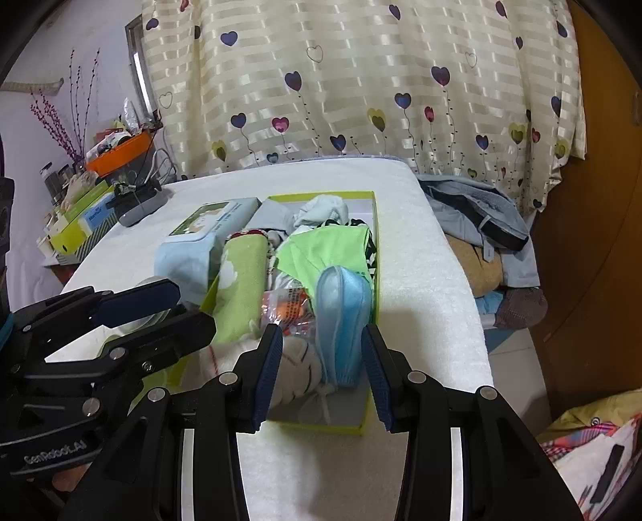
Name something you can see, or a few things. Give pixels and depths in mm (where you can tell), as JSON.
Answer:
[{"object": "green rabbit towel", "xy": [242, 280], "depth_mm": 193}, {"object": "lime-green box", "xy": [370, 256], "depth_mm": 208}, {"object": "cluttered shelf", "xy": [100, 180]}]

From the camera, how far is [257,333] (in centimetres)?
18.1

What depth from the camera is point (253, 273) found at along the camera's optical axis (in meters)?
0.196

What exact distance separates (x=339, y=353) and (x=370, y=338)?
5.9cm

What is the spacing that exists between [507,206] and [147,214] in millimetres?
925

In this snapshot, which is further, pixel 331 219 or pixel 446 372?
pixel 331 219

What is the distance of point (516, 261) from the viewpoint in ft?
1.482

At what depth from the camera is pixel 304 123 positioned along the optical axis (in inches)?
25.45

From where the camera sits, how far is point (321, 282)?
165 mm

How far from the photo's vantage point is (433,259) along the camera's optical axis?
0.253 metres

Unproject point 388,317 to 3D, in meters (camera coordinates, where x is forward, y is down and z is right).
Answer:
(0.210, 0.043, 0.061)

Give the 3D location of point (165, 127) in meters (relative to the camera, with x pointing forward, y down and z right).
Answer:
(0.533, -0.417, -0.453)

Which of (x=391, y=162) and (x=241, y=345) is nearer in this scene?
(x=241, y=345)

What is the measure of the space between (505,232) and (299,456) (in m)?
0.564

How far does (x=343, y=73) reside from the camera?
0.505m

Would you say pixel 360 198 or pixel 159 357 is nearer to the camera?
pixel 159 357

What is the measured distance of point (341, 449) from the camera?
13.6 cm

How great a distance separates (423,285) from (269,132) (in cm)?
63.6
